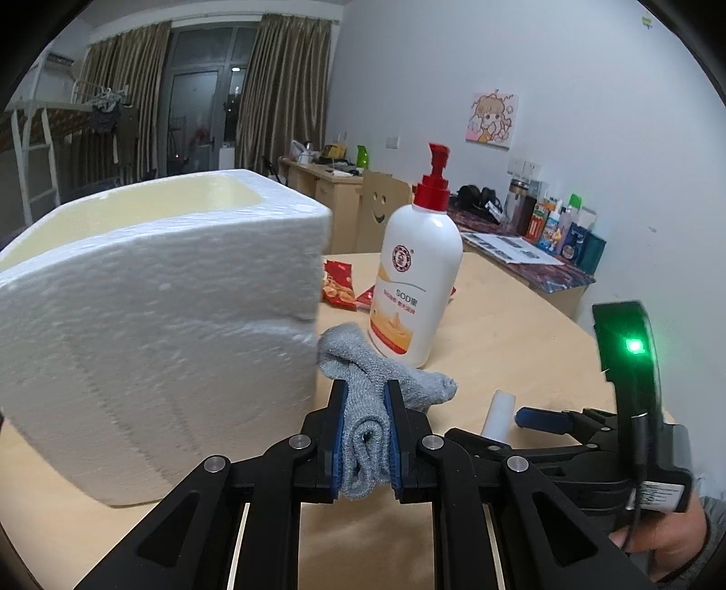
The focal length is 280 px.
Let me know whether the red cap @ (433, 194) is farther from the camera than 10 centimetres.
yes
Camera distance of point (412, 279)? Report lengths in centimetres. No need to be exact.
Close to 21 centimetres.
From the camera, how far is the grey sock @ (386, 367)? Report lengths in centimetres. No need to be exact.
Maybe 12 centimetres.
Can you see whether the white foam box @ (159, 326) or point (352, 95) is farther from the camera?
My answer is point (352, 95).
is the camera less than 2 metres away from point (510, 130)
yes
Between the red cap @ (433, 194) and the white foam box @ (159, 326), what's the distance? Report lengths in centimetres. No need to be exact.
About 18 centimetres.
